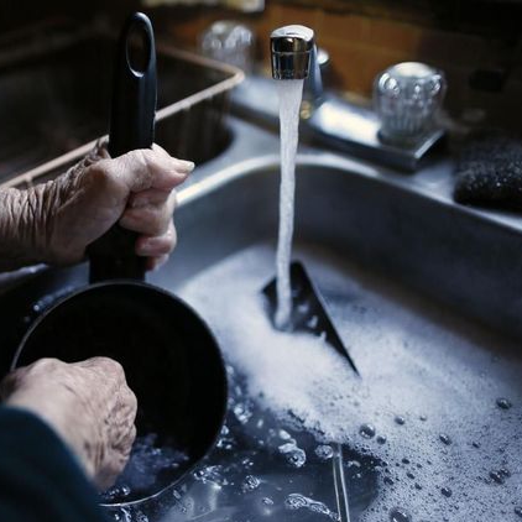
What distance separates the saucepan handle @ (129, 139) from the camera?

Approximately 50.1 centimeters.

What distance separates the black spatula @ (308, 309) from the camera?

Approximately 64.0 centimeters.

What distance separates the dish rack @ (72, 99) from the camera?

Approximately 88.7 centimeters.

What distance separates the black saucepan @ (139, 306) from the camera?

Approximately 54.6 centimeters.

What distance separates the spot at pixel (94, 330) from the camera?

Approximately 54.5 centimeters.

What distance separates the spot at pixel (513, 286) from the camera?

Approximately 58.9 centimeters.

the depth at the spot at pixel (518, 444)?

Approximately 52.7 centimeters.

